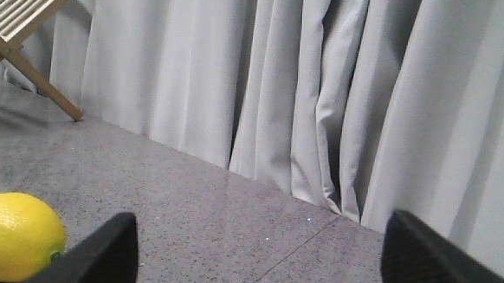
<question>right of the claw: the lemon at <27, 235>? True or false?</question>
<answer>false</answer>
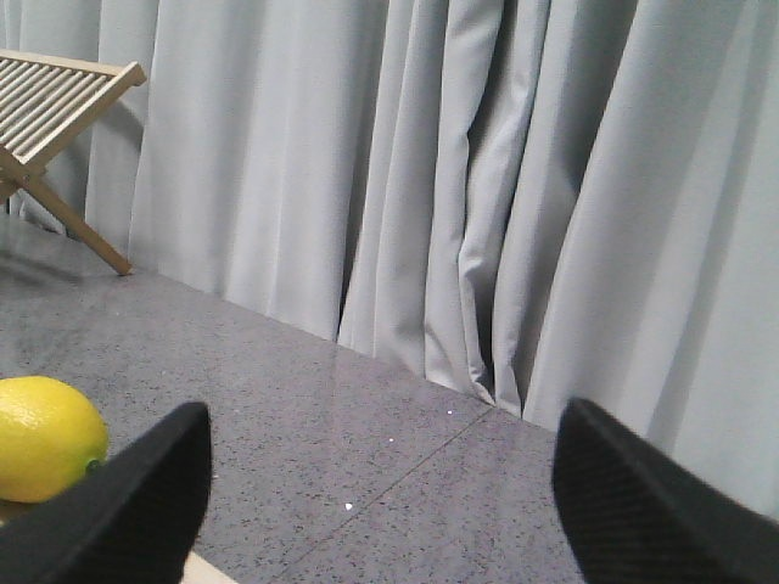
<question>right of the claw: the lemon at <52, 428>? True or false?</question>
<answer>false</answer>
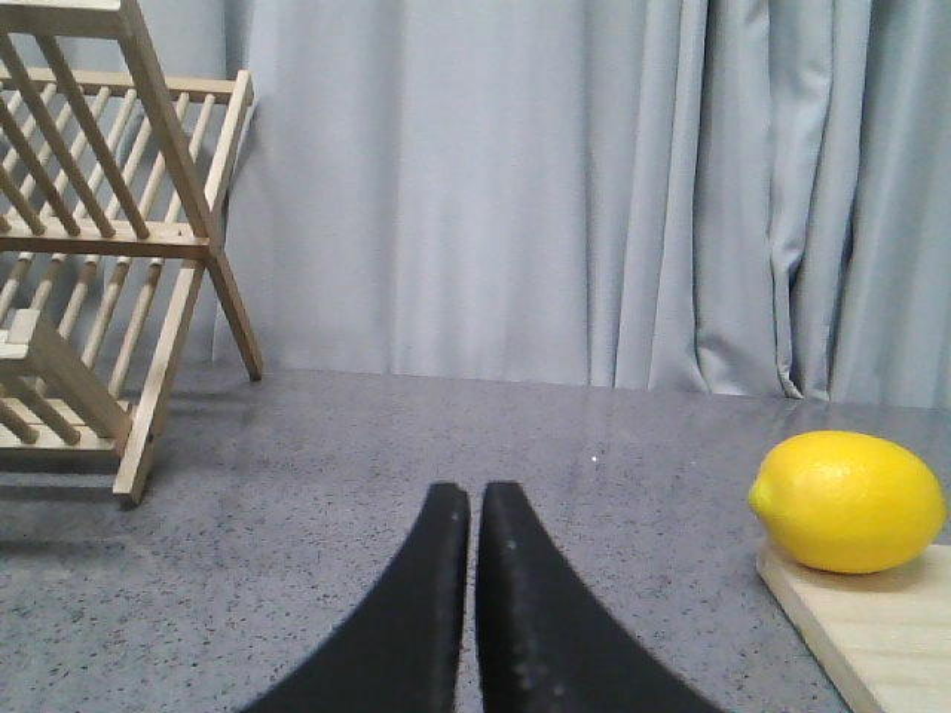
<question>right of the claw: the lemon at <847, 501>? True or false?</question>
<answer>true</answer>
